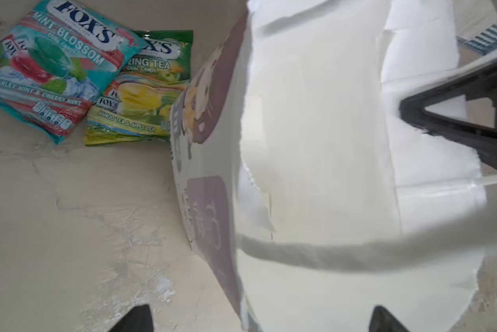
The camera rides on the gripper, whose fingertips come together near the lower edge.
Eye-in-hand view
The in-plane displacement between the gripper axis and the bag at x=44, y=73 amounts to 10 in left and 2 in up.
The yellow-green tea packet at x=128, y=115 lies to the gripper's left.
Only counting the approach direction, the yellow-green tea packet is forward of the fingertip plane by 11 in.
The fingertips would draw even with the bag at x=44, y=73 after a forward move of 10 in.
